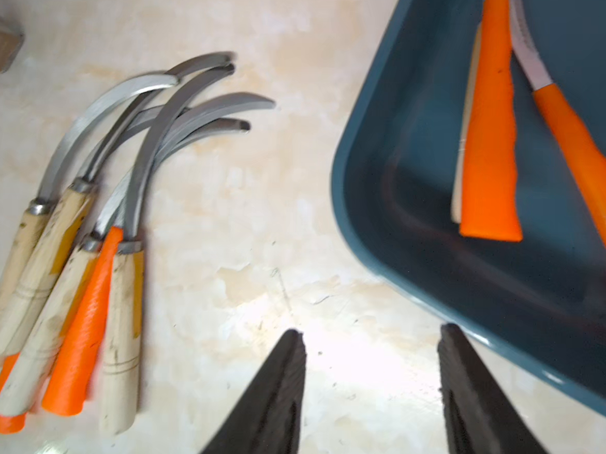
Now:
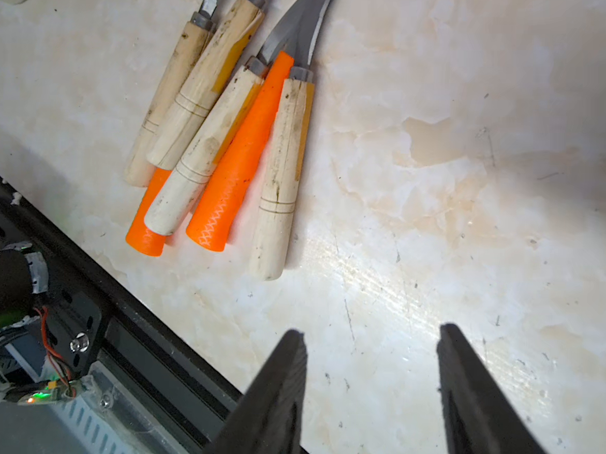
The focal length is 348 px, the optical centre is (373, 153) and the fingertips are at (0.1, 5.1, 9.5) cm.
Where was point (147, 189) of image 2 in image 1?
[1, 371]
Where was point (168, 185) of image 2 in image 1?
[16, 370]
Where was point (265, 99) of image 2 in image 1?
[102, 270]
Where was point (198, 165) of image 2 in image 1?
[44, 343]
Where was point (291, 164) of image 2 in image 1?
[126, 327]
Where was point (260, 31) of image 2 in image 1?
[92, 210]
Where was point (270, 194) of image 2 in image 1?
[110, 358]
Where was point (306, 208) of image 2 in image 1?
[151, 356]
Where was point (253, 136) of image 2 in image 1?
[95, 304]
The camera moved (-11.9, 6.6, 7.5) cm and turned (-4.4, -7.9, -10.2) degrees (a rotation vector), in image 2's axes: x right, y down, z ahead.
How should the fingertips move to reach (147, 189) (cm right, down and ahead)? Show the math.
Same point in image 1: (1, 371)
Lens distortion: small
Corrected for the turn = (1, 371) rotated by (4.4, 7.9, 10.2) degrees = (77, 258)
Shift in x = 77 - 147 = -70 px
Pixels from centre = 77 - 373 = -296 px
Depth = (focal length * move right - pixels from centre * move ahead) / shift = (348 * (-11.9) - (-296) * 7.5) / (-70) = (-4141.2 - (-2220)) / (-70) = -1921.2 / (-70) = 27.4 cm
Right of the camera = (x - centre x) * depth / focal length = (147 - 373) * 27.4 / 348 = -17.8 cm
Down from the camera = (y - centre y) * depth / focal length = (189 - 153) * 27.4 / 348 = 2.8 cm
Offset = (right, down, depth) - fingertips = (-17.8, 2.8, 27.4) - (0.1, 5.1, 9.5) = (-17.9, -2.3, 17.9) cm
Between the fingers? no
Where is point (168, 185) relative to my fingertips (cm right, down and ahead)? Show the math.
Same point in image 1: (16, 370)
Lens distortion: small
Corrected for the turn = (16, 370) rotated by (4.4, 7.9, 10.2) degrees = (88, 260)
Shift in x = 88 - 168 = -80 px
Pixels from centre = 88 - 373 = -285 px
Depth = (focal length * move right - pixels from centre * move ahead) / shift = (348 * (-11.9) - (-285) * 7.5) / (-80) = (-4141.2 - (-2137.5)) / (-80) = -2003.7 / (-80) = 25.0 cm
Right of the camera = (x - centre x) * depth / focal length = (168 - 373) * 25.0 / 348 = -14.7 cm
Down from the camera = (y - centre y) * depth / focal length = (185 - 153) * 25.0 / 348 = 2.3 cm
Offset = (right, down, depth) - fingertips = (-14.7, 2.3, 25.0) - (0.1, 5.1, 9.5) = (-14.8, -2.8, 15.5) cm
Between the fingers? no
